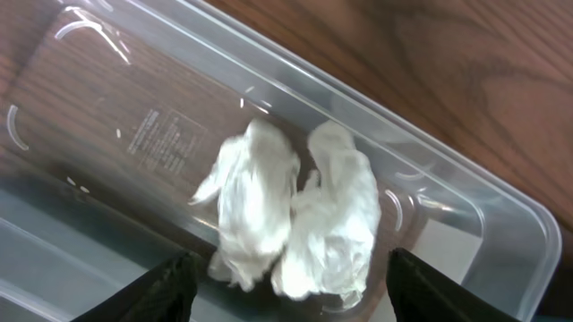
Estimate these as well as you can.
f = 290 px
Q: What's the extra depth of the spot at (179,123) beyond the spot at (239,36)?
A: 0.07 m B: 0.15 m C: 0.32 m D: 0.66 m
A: A
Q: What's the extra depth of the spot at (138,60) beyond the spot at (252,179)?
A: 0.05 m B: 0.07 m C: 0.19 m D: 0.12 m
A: A
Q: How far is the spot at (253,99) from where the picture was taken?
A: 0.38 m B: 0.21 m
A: B
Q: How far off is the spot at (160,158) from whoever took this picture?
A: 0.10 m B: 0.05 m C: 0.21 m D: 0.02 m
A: C
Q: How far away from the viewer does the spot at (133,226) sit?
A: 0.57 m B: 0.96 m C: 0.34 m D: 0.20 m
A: D
